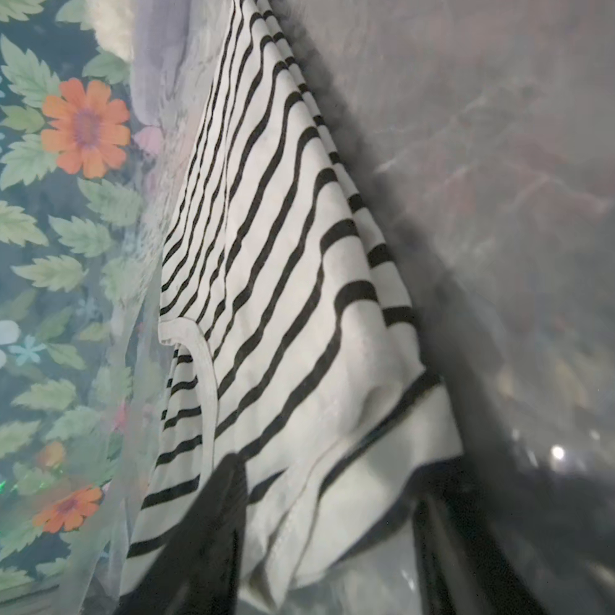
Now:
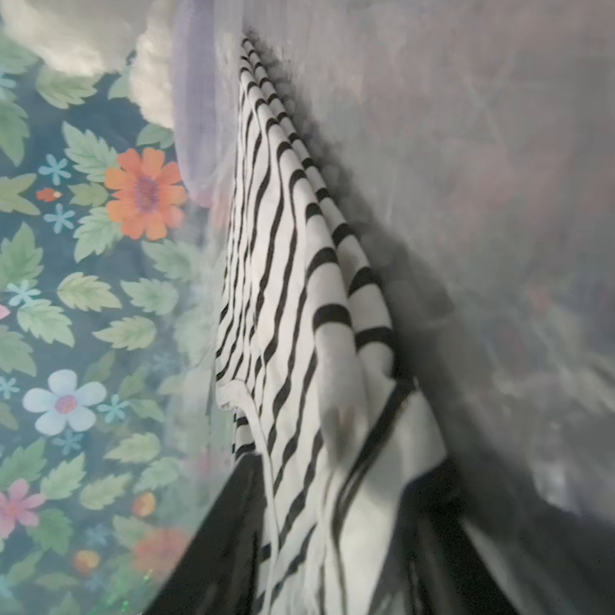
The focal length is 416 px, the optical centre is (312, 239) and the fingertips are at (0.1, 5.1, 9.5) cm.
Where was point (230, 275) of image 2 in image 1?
[189, 209]
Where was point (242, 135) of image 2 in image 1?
[224, 60]
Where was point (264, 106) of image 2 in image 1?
[260, 21]
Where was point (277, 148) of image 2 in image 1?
[274, 66]
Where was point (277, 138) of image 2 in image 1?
[273, 57]
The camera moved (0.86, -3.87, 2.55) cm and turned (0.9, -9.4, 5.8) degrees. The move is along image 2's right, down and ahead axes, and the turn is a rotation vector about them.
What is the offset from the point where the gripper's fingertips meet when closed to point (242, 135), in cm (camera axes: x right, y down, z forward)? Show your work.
Same point in image 1: (224, 60)
Lens distortion: small, but non-square pixels can throw off triangulation
Depth by eye: about 19.1 cm
Right of the camera: about -3.2 cm
Down from the camera: about -4.4 cm
Offset = (right, down, depth) - fingertips = (-3.2, -4.4, 19.1) - (0.1, 5.1, 9.5) = (-3.3, -9.5, 9.6) cm
If I closed now, would that point be between the fingertips? no
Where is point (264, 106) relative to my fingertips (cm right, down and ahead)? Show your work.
Same point in image 1: (260, 21)
Lens distortion: small, but non-square pixels can throw off triangulation
Depth by eye: about 15.9 cm
Right of the camera: about -1.8 cm
Down from the camera: about -4.8 cm
Offset = (right, down, depth) - fingertips = (-1.8, -4.8, 15.9) - (0.1, 5.1, 9.5) = (-1.9, -9.9, 6.4) cm
If I closed now, would that point be between the fingertips? no
